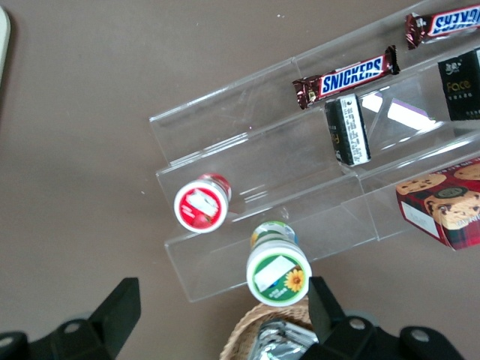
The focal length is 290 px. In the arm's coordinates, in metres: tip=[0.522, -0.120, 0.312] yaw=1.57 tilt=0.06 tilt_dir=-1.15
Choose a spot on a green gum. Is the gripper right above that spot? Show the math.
Green gum: at (278, 268)
Spot straight below the gripper: (249, 184)
Gap right in the picture ≈ 0.033 m
Gap up in the picture ≈ -0.034 m
Picture right, in the arm's axes = (cos(yaw), sin(yaw)) = (cos(1.57), sin(1.57)) = (0.001, 1.000)
Picture up, in the arm's axes = (-sin(yaw), cos(yaw)) = (-1.000, 0.001)
Move = gap right × picture right + gap up × picture up = 0.033 × (0.001, 1.000) + (-0.034) × (-1.000, 0.001) = (0.034, 0.033) m
New position = tip + move = (0.522, -0.120) + (0.034, 0.033) = (0.556, -0.087) m
Length of the move = √(0.034² + 0.033²) = 0.047 m
Lined up (within 0.02 m)? 0.047 ≥ 0.02, so no
